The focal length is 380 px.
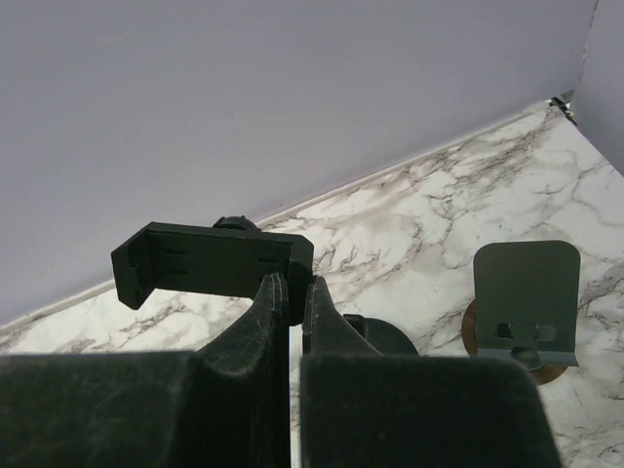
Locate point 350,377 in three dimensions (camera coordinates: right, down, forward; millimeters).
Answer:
(3, 12, 32)

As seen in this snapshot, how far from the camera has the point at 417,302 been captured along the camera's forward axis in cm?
40.1

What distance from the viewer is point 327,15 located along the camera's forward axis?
33.1 centimetres

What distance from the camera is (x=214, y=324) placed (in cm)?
47.0

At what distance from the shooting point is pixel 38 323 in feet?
1.88

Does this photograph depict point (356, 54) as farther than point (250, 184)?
No

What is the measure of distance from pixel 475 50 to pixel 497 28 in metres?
0.03

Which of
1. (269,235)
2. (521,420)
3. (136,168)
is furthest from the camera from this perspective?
(136,168)

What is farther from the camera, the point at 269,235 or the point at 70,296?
the point at 70,296

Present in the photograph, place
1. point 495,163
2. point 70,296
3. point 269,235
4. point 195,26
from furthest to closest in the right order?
point 70,296 > point 495,163 > point 195,26 > point 269,235

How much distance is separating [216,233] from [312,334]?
7.0 cm

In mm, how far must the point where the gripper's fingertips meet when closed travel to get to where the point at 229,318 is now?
342

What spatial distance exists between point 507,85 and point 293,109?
0.840 ft

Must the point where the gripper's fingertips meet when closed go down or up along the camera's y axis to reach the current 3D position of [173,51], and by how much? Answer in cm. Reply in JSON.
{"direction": "up", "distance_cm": 17.8}

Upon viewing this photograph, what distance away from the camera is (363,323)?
0.38 metres

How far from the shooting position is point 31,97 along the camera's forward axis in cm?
32.7

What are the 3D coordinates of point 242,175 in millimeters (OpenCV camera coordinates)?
(-88, -74, 464)

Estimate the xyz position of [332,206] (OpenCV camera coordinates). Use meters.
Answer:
(0.023, -0.040, 0.499)

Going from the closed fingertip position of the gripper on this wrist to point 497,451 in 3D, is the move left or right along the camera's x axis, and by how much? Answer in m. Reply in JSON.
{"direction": "right", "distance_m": 0.020}

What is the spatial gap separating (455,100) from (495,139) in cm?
7.3

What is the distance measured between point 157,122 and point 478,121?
14.92 inches

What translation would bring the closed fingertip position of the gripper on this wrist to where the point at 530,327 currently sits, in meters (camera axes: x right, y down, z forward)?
(0.170, 0.049, 0.140)

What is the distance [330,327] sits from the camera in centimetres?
9.3

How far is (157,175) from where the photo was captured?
1.413ft

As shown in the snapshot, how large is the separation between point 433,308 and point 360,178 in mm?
199

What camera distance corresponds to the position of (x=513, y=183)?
431 millimetres

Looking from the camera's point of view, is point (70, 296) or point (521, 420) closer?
point (521, 420)
